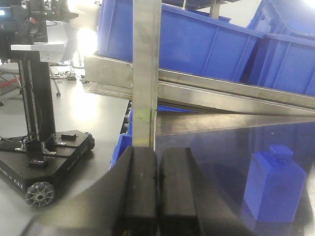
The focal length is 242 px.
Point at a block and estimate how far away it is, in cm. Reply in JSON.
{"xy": [273, 185], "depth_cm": 26.5}
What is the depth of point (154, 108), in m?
0.610
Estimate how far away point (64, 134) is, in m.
1.790
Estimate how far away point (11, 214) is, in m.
1.291
